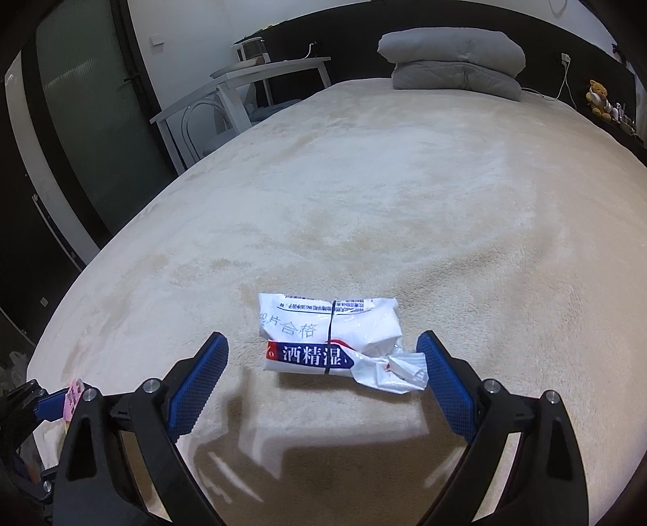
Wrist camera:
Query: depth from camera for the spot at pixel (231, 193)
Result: 319 millimetres from the camera.
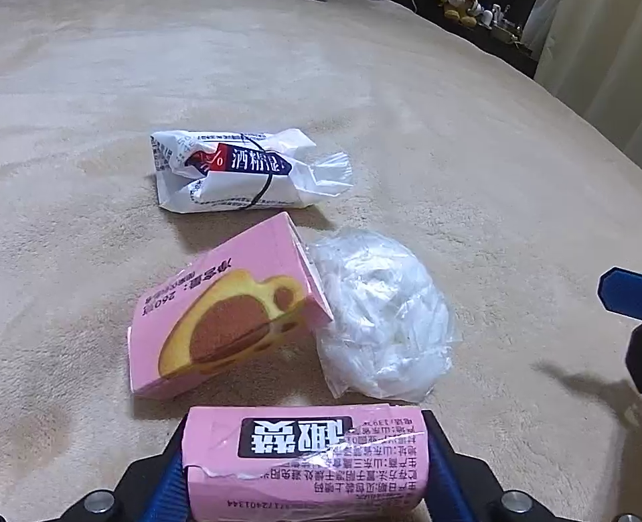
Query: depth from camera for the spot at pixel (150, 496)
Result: 71 millimetres from the camera.
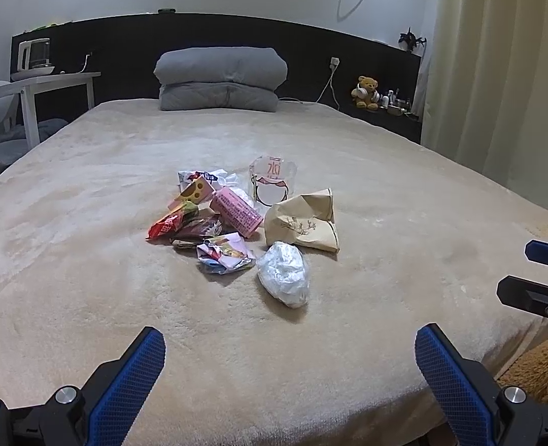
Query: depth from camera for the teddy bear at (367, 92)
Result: 2057 millimetres from the camera.
